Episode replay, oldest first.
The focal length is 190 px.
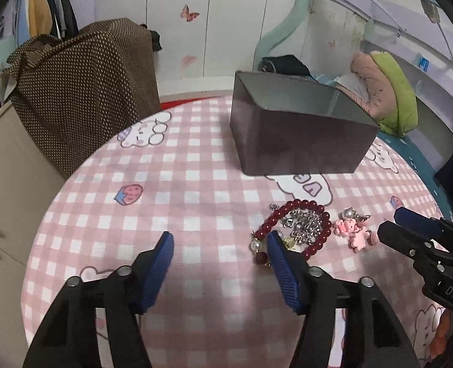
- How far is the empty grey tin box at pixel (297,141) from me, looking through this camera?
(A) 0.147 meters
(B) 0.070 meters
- (A) 0.147 meters
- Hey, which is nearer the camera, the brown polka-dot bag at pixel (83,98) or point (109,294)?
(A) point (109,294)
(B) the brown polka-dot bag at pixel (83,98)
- (A) point (109,294)
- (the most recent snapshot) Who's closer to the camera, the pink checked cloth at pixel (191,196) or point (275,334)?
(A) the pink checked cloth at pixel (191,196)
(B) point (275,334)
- (B) point (275,334)
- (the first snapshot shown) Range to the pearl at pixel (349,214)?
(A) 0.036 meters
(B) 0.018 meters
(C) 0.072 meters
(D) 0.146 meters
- (D) 0.146 meters
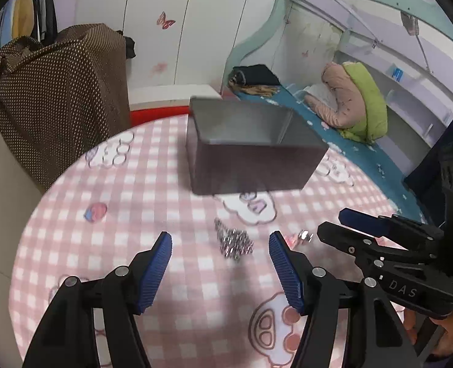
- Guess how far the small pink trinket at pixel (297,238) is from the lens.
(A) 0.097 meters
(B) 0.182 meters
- (B) 0.182 meters
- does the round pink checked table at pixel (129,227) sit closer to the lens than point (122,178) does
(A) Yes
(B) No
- (A) Yes
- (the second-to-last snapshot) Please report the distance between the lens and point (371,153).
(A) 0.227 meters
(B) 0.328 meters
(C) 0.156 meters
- (A) 0.227 meters
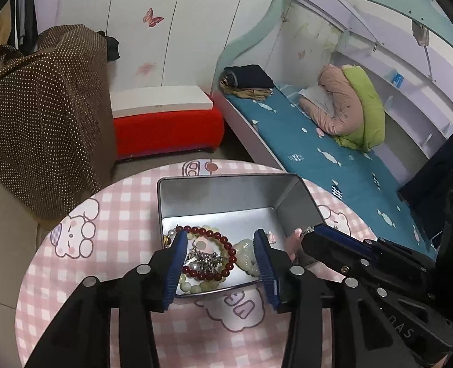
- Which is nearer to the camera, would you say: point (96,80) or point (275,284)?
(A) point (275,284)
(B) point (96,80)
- (A) point (275,284)
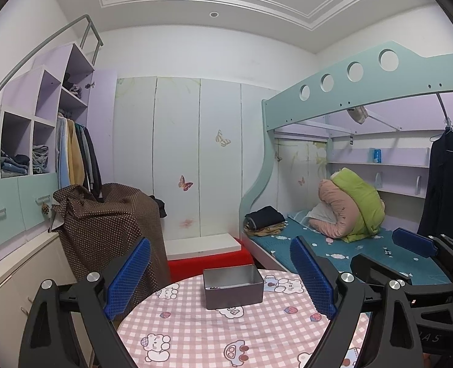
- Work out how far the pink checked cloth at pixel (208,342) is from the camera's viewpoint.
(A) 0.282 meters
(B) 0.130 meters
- (A) 0.282 meters
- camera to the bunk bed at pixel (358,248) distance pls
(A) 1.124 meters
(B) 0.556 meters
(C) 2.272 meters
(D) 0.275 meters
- (A) 1.124 meters
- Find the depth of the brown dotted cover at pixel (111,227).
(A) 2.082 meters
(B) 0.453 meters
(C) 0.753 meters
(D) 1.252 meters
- (C) 0.753 meters
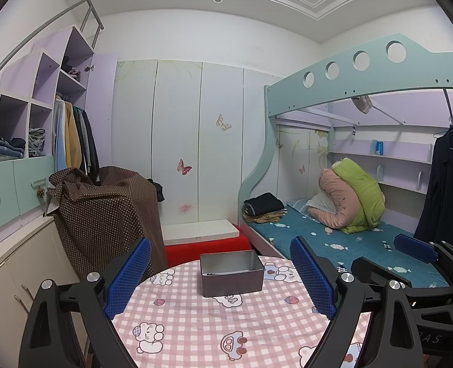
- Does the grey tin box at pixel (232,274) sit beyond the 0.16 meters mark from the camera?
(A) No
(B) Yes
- (B) Yes
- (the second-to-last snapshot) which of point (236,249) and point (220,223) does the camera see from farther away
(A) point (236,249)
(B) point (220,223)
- (B) point (220,223)
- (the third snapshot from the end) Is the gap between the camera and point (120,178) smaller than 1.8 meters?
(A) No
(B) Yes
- (B) Yes
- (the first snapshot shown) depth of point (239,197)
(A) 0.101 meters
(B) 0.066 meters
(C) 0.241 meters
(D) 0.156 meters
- (D) 0.156 meters
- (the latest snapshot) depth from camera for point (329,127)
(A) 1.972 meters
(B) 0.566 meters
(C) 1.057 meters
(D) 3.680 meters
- (A) 1.972 meters
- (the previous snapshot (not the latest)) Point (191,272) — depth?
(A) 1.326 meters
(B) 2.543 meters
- (A) 1.326 meters
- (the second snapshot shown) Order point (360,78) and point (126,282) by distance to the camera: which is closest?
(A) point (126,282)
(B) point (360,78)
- (A) point (126,282)
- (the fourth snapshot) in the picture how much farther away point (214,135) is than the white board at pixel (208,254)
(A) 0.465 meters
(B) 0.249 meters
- (B) 0.249 meters
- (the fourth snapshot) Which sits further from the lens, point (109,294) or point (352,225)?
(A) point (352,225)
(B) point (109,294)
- (A) point (352,225)
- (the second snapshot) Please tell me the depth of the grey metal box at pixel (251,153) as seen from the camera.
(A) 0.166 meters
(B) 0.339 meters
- (A) 0.166 meters
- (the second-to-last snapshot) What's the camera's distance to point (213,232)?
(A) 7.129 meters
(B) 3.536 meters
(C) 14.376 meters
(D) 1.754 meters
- (D) 1.754 meters
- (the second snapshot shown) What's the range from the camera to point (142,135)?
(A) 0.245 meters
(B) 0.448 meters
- (A) 0.245 meters
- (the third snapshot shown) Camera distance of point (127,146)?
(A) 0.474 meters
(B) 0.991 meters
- (B) 0.991 meters
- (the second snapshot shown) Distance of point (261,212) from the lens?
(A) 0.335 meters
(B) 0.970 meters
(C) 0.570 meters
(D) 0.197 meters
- (D) 0.197 meters
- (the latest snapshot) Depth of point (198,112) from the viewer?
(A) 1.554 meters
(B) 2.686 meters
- (A) 1.554 meters
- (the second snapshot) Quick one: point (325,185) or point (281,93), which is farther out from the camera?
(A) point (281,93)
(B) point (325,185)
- (A) point (281,93)
